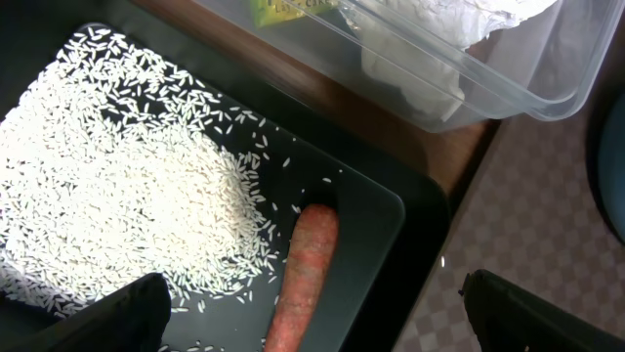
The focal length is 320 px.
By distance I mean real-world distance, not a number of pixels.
[request] What is the distance between the spot at (38, 256) and the spot at (427, 190), measured point to point?
[reply] 23.5 cm
[request] Work out how far the spot at (491, 39) is from the camera's viewpoint.
[reply] 23.9 cm
[request] Which would the camera see as farther away: the spot at (201, 333) or the spot at (606, 67)?
[reply] the spot at (606, 67)
[request] Checking: how far is the spot at (427, 190) from my camera right now?
[reply] 19.6 cm
[request] The spot at (491, 39) to the spot at (131, 77), how far?
[reply] 25.8 cm
